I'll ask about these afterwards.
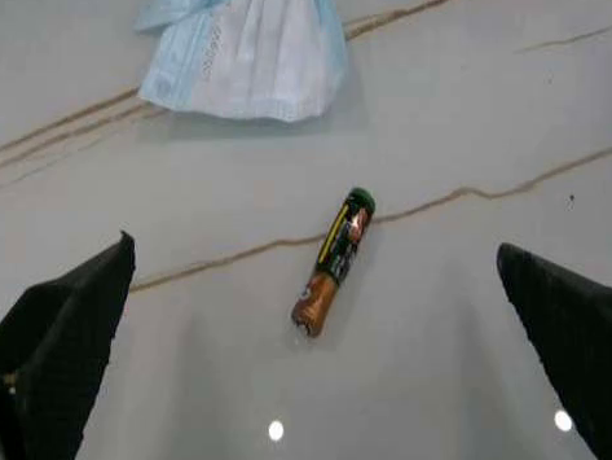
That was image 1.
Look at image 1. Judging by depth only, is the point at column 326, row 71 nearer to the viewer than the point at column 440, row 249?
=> No
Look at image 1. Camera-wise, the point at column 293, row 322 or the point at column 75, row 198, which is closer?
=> The point at column 293, row 322
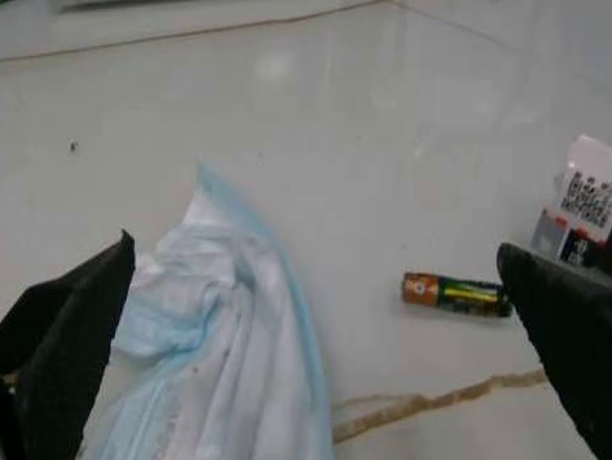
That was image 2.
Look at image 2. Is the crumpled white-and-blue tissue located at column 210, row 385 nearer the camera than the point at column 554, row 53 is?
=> Yes
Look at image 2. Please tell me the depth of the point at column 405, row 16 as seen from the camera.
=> 34.6 centimetres
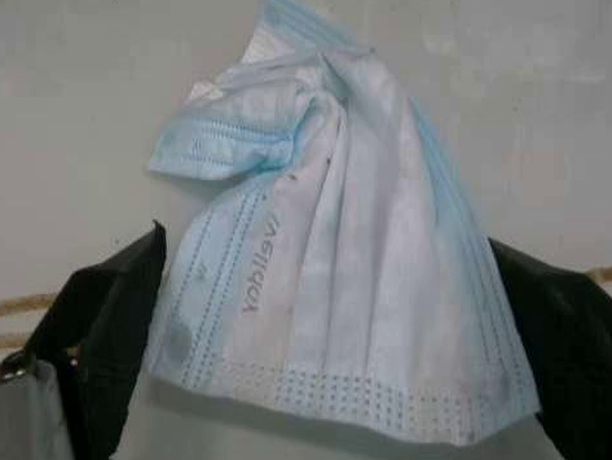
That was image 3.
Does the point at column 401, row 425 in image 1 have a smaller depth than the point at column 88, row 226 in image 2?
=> Yes
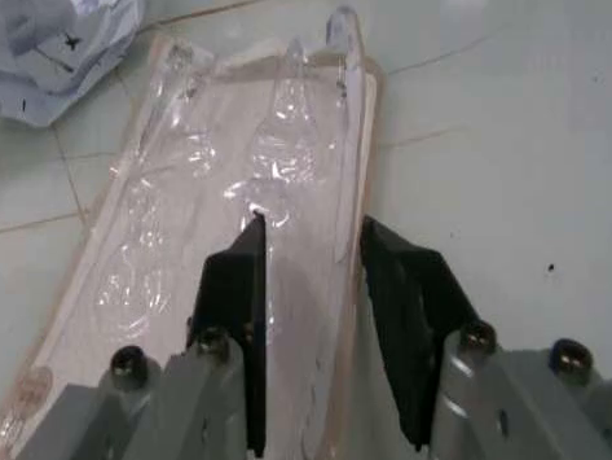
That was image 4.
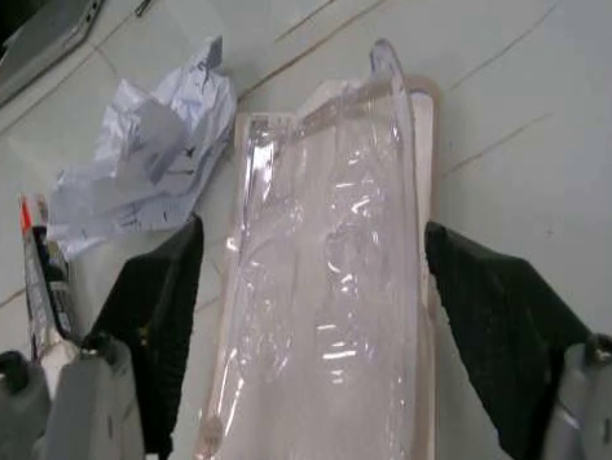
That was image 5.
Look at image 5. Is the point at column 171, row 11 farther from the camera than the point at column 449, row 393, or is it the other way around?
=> The point at column 171, row 11
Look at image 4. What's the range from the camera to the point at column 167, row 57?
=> 21.0 centimetres
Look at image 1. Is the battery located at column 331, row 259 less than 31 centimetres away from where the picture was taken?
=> Yes
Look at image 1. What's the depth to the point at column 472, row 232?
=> 14.6 centimetres
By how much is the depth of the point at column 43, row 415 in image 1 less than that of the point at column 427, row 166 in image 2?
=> 16.6 centimetres
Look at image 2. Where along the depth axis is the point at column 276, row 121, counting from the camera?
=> 27.3 centimetres
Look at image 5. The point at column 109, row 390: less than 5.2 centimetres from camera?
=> No
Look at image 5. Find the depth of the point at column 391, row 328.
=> 16.1 centimetres
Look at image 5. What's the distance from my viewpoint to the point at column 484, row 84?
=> 19.8 centimetres
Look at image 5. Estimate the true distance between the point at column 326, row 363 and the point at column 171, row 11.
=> 37.3 centimetres
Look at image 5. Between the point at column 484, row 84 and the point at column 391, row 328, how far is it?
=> 9.8 centimetres
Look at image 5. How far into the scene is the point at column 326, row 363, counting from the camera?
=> 16.8 centimetres
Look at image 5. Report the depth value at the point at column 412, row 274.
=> 16.5 centimetres
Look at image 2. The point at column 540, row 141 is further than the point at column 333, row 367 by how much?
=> 7.4 centimetres
